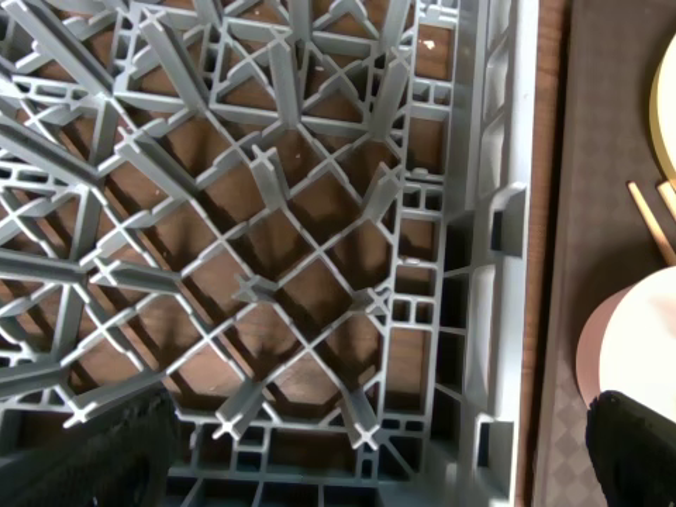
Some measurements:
Q1. In three-dimensional space, how far apart are the bowl seen at (669, 317) and the grey rack seen at (276, 211)?
A1. 22.8 centimetres

Q2. Of the bowl seen at (669, 317) and point (671, 180), which lies nearer to the camera?
A2. the bowl seen at (669, 317)

Q3. Please tell me the depth of the grey rack seen at (276, 211) as seen from the camera.
A3. 27.7 centimetres

Q4. Point (609, 368) is how far from point (671, 180)?
A4. 14.8 centimetres

Q5. Please tell me whether point (523, 300) or point (609, 368) is farther from the camera.
A5. point (609, 368)

Q6. camera to point (348, 37) distance pls
A6. 27.8 centimetres

